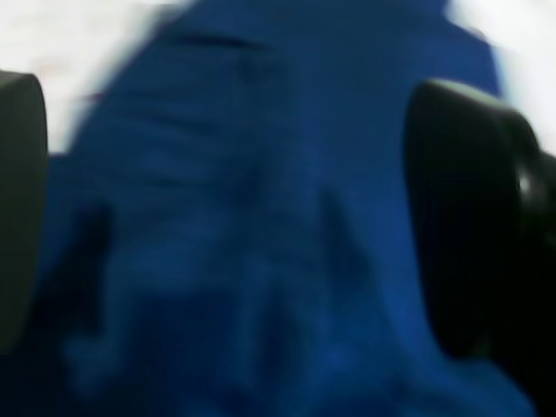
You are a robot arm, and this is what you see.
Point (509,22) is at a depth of 24.9 cm.
